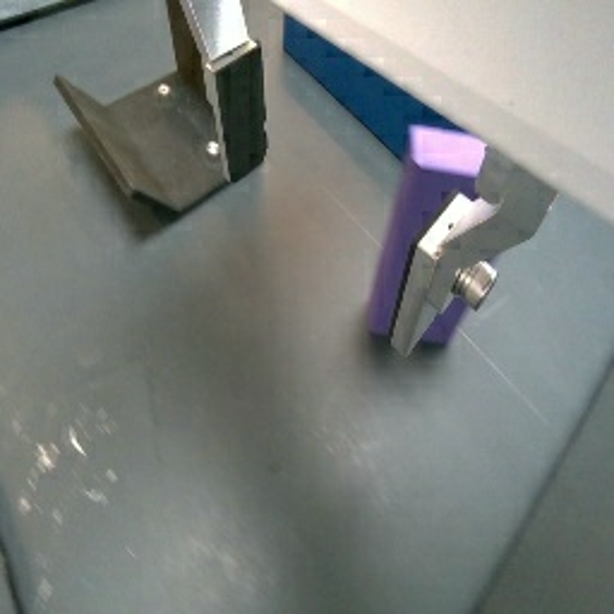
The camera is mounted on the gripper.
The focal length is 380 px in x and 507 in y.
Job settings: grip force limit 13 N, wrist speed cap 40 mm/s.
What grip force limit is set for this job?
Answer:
13 N
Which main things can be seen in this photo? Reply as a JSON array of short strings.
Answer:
["purple block", "blue object", "metal gripper fingers with black pads", "dark angled bracket", "grey work surface"]
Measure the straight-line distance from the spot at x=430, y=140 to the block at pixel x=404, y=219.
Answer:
Roughly 1.1 inches
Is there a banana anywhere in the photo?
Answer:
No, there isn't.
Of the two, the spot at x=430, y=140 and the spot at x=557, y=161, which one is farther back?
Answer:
The spot at x=430, y=140
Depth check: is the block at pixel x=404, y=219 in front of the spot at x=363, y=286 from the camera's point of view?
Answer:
Yes
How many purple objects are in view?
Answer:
Just one.
